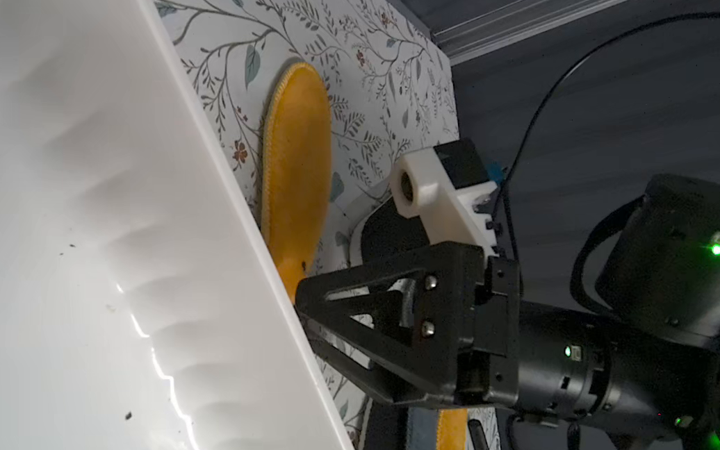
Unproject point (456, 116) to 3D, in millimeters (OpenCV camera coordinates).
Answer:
(127, -143, 736)

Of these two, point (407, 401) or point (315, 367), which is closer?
point (315, 367)

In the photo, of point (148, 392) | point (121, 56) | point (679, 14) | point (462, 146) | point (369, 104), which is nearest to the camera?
point (121, 56)

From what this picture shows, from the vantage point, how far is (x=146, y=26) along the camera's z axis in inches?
5.18

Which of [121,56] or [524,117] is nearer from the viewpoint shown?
[121,56]

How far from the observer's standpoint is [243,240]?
0.527 feet

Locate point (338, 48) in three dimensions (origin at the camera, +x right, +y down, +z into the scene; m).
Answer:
(-0.023, -0.144, 0.425)

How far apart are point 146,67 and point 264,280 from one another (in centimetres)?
7.8

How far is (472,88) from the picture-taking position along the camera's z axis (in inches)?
30.40

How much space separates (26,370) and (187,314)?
0.063m

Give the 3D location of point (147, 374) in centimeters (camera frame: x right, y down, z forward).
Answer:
(-9.3, 6.2, 18.8)

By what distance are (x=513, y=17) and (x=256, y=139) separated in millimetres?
553

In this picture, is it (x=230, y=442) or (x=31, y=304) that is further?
(x=230, y=442)

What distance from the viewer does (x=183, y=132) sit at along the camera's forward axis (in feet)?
0.472

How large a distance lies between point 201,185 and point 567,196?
64.6 centimetres

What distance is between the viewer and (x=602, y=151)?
70.4 cm

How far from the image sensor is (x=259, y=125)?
302 millimetres

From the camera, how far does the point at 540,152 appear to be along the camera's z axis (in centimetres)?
73.2

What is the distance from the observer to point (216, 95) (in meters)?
0.268

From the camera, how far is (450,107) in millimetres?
714

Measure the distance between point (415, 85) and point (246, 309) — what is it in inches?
18.55

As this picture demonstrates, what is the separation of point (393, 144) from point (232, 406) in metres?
0.353

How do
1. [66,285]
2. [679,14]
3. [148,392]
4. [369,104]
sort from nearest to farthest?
[66,285] → [148,392] → [369,104] → [679,14]
